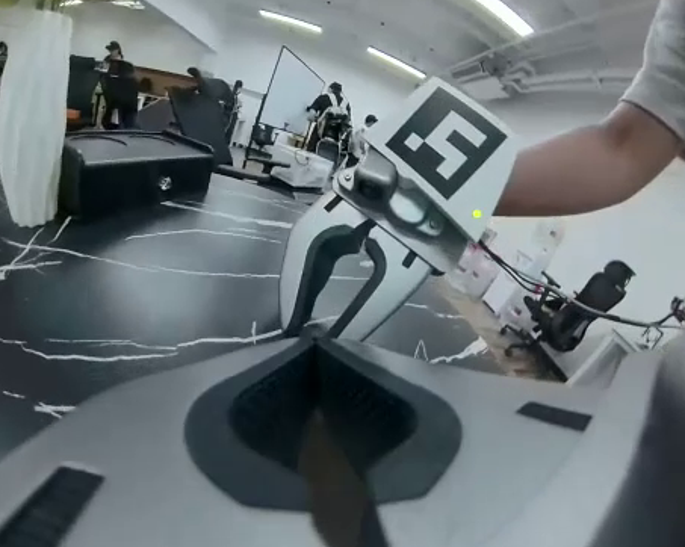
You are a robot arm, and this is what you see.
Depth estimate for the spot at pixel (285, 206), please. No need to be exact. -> Estimated at 0.5 m.
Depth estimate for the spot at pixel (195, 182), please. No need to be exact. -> Estimated at 0.3 m.
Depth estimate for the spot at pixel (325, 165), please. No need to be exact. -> Estimated at 1.7 m.
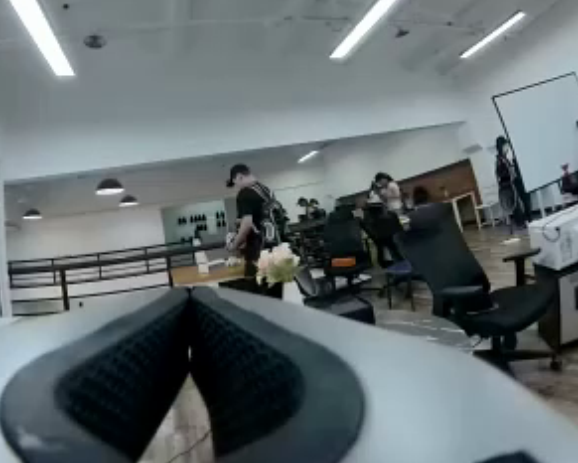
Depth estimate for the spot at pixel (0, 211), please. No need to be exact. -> Estimated at 2.6 m.
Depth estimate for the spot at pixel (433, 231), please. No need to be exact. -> Estimated at 2.0 m.
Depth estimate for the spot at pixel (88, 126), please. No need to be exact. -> Estimated at 3.1 m.
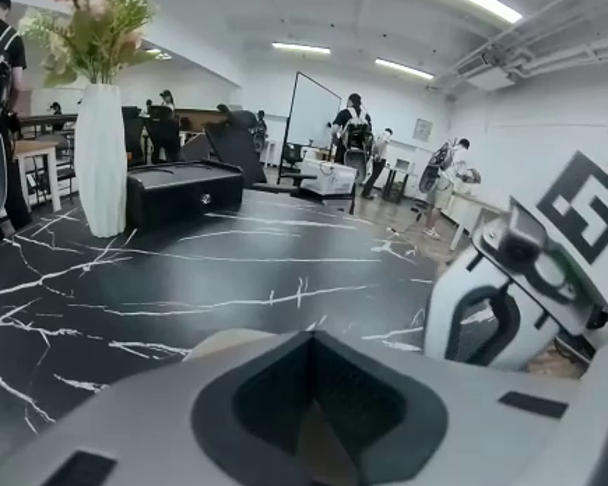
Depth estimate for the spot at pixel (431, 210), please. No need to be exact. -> Estimated at 3.1 m.
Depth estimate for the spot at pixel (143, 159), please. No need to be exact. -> Estimated at 2.3 m.
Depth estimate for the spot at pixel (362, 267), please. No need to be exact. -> Estimated at 0.3 m.
